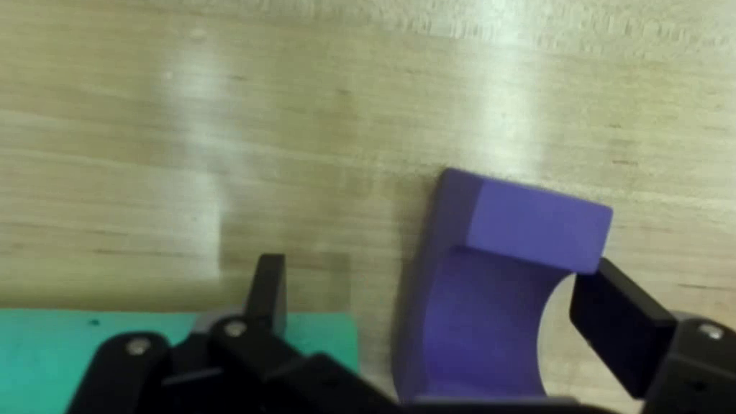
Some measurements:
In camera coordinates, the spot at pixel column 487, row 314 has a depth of 16 cm.
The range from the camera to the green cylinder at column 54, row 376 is 14 cm.
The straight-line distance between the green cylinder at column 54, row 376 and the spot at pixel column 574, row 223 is 15 cm.
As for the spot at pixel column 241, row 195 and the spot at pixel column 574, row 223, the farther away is the spot at pixel column 241, row 195.
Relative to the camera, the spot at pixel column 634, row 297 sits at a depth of 13 cm.
